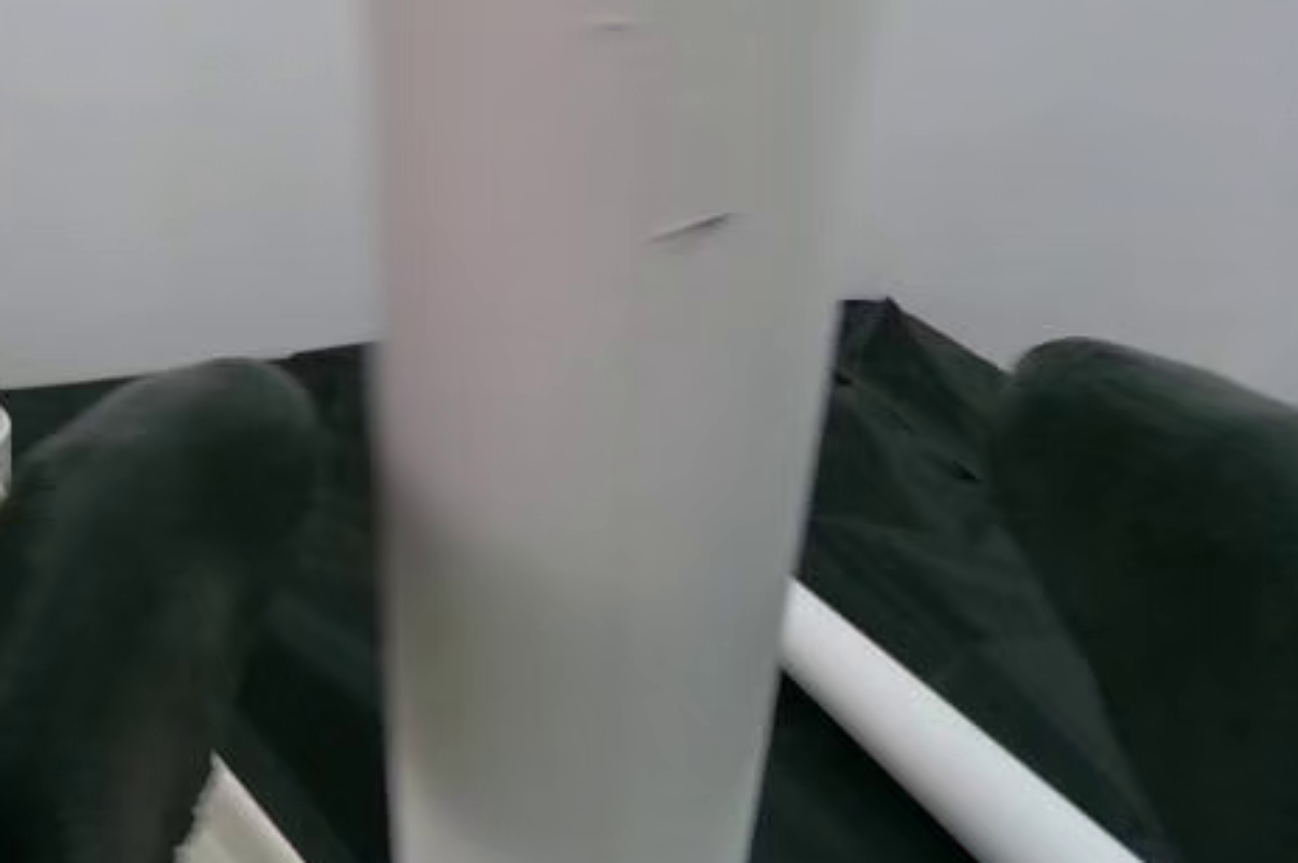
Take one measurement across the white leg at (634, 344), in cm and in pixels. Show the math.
Real size ≈ 3.6 cm
Endpoints: (379, 344), (828, 344)
Size in the image = 828 − 379 = 449 px
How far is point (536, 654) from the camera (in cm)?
9.2
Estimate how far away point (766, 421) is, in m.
0.09
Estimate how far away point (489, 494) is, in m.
0.09
